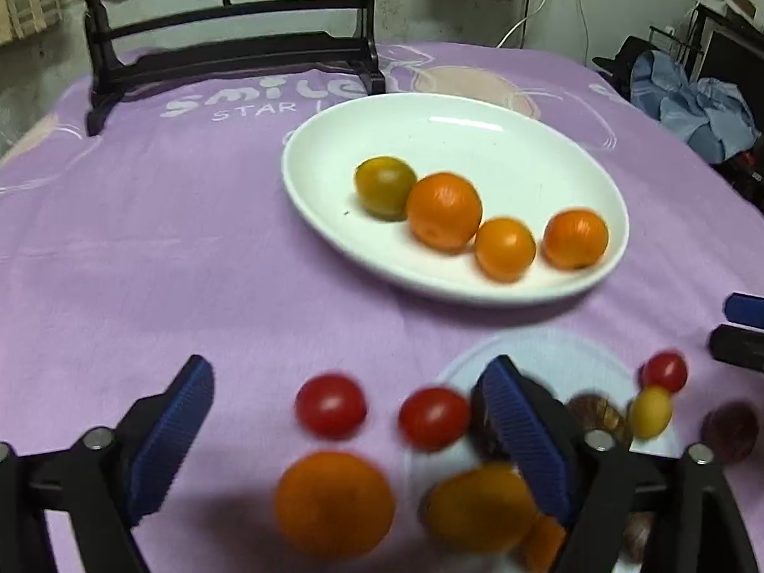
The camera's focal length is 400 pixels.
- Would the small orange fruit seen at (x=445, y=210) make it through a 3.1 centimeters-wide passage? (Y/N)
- N
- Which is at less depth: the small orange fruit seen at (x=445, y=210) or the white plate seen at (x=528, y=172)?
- The small orange fruit is in front.
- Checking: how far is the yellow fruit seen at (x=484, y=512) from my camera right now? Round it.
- Around 11 centimeters.
